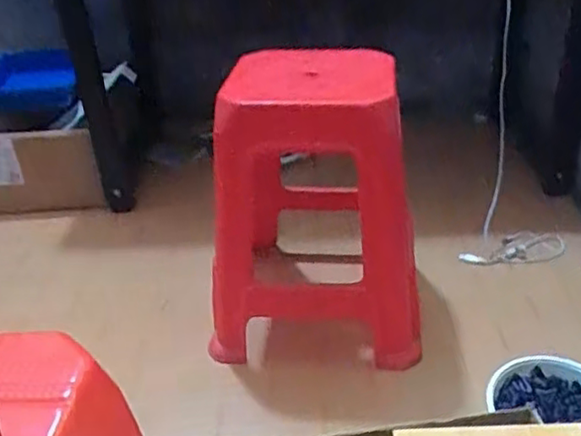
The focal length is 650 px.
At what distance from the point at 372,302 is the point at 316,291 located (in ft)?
0.352

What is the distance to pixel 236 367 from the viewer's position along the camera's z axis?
3.956ft

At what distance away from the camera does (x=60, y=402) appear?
18.39 inches

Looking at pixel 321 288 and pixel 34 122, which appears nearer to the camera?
pixel 321 288

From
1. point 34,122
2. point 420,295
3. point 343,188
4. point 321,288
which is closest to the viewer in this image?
point 321,288

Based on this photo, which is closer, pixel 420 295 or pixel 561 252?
pixel 420 295

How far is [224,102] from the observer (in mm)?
1007

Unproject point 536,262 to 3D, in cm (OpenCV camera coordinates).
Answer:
(53.4, 9.6, 140.5)

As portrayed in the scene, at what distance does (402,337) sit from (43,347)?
757 mm

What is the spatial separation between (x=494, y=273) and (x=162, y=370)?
73.0 cm

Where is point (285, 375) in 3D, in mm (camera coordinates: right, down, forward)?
(-8, 288, 1196)

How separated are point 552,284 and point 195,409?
0.779 m

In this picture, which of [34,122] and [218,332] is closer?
[218,332]

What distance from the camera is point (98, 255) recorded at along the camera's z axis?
1614 millimetres

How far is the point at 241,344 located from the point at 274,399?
0.138 m

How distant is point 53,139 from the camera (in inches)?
60.65

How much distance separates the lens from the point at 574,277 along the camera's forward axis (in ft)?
4.479

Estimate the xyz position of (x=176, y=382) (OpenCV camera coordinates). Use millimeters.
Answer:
(-214, 309, 1241)

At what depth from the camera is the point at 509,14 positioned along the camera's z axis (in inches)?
52.67

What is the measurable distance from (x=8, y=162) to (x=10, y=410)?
1.289 metres

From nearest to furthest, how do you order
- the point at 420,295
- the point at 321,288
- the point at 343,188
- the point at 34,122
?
the point at 321,288, the point at 420,295, the point at 343,188, the point at 34,122

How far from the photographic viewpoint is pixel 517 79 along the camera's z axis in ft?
5.053

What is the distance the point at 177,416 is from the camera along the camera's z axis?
125.7 centimetres
